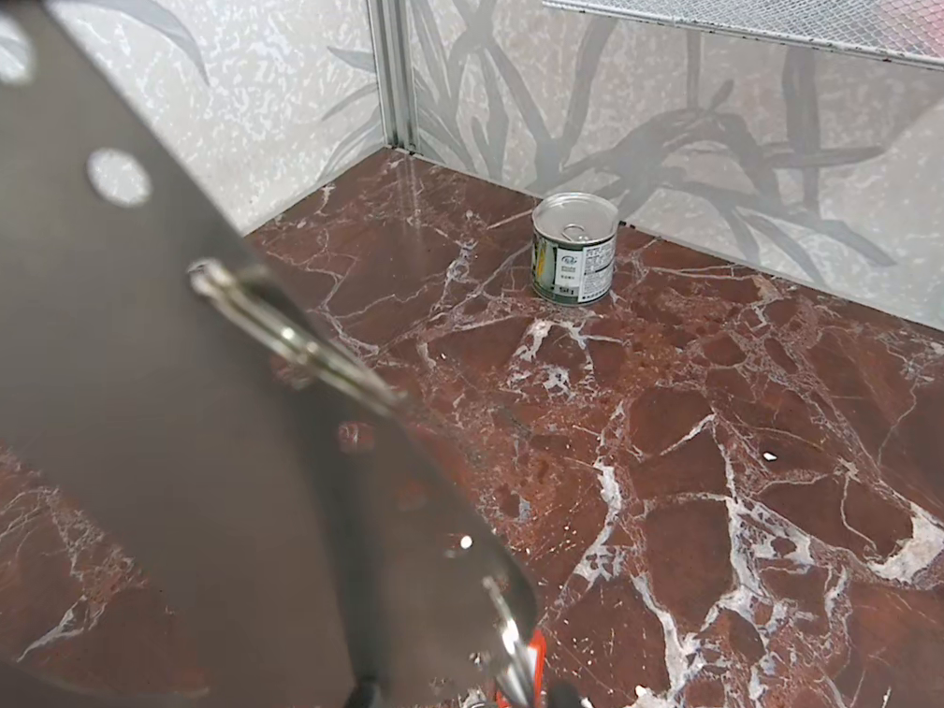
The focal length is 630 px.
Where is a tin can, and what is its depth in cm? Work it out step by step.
Pixel: (574, 218)
Edge pixels: (573, 304), (575, 193)
Size in pixels = √((575 − 573)² + (304 − 193)²) = 111 px
Physical size ≈ 9.3 cm
Distance from the camera = focal length × physical size ÷ size in pixels = 630 × 9.3 ÷ 111 = 52.8 cm
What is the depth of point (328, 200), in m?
0.70
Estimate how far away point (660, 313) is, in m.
0.55
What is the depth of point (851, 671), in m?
0.34
